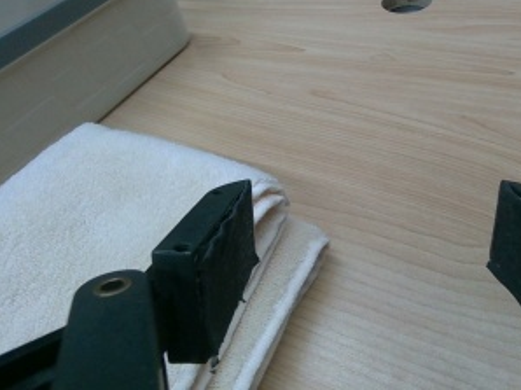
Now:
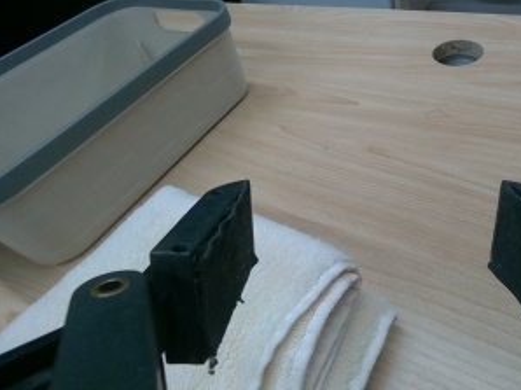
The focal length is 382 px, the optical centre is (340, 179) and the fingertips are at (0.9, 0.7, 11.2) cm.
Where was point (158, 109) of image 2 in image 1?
[82, 48]
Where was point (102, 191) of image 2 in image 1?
[19, 135]
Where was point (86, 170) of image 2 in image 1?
out of view
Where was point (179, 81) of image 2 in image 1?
[106, 19]
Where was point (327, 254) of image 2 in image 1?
[261, 189]
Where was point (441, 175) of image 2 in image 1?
[383, 114]
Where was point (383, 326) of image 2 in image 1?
[313, 251]
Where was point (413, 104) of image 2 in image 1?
[359, 49]
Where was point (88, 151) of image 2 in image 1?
out of view
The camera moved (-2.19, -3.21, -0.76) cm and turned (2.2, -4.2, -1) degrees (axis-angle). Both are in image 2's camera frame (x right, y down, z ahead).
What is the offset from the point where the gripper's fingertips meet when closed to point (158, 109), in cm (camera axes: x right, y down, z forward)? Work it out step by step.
In image 1: (82, 48)
Lens distortion: small
Corrected for the turn = (82, 48) rotated by (-2.2, 4.2, 1) degrees = (126, 66)
Parallax in y = 66 - 109 = -43 px
Pixels from centre = 66 - 179 = -113 px
Depth = (focal length * move down - pixels from centre * move ahead) / parallax = (382 * (-3.21) - (-113) * (-0.76)) / (-43) = (-1226.22 - 85.88) / (-43) = -1312.1 / (-43) = 30.5 cm
Right of the camera ≈ -14.7 cm
Down from the camera ≈ -5.7 cm
Offset = (right, down, depth) - fingertips = (-14.7, -5.7, 30.5) - (0.9, 0.7, 11.2) = (-15.6, -6.4, 19.3) cm
Between the fingers? no
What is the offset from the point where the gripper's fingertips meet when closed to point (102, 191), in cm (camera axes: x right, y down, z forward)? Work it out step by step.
In image 1: (19, 135)
Lens distortion: small
Corrected for the turn = (19, 135) rotated by (-2.2, 4.2, 1) degrees = (66, 147)
Parallax in y = 147 - 191 = -44 px
Pixels from centre = 147 - 179 = -32 px
Depth = (focal length * move down - pixels from centre * move ahead) / parallax = (382 * (-3.21) - (-32) * (-0.76)) / (-44) = (-1226.22 - 24.32) / (-44) = -1250.54 / (-44) = 28.4 cm
Right of the camera ≈ -17.9 cm
Down from the camera ≈ 0.9 cm
Offset = (right, down, depth) - fingertips = (-17.9, 0.9, 28.4) - (0.9, 0.7, 11.2) = (-18.8, 0.2, 17.2) cm
Between the fingers? no
